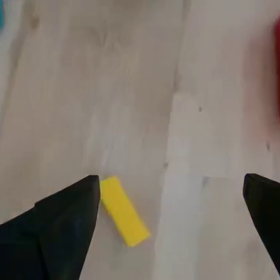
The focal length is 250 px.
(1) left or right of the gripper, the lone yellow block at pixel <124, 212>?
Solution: left
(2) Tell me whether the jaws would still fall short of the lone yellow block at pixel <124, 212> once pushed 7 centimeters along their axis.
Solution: Yes.
